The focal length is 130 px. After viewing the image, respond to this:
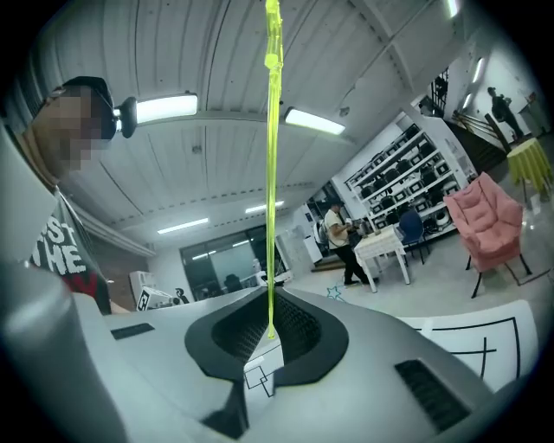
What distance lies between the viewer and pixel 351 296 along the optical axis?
72.21 inches

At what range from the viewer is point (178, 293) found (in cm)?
204.6

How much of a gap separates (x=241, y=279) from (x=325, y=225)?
11.799 feet

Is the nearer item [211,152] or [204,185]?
[211,152]

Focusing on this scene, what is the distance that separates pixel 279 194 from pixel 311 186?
1.28m

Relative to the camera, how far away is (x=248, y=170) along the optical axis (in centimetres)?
255.9

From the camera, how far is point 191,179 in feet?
6.75

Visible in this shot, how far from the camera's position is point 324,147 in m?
2.69

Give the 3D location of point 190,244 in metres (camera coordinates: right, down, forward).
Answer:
(-2.993, 0.780, 4.141)

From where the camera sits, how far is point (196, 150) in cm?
159.8

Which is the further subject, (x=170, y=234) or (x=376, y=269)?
(x=170, y=234)

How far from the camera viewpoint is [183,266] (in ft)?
12.44

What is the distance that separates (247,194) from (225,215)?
3.900ft

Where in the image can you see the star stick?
[271,174]

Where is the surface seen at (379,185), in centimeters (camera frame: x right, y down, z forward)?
(230.4, -81.0, 238.4)

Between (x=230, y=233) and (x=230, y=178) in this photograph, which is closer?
(x=230, y=178)

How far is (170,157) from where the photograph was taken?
1.47 m

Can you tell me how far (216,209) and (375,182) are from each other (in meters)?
4.00

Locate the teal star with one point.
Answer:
[333,293]
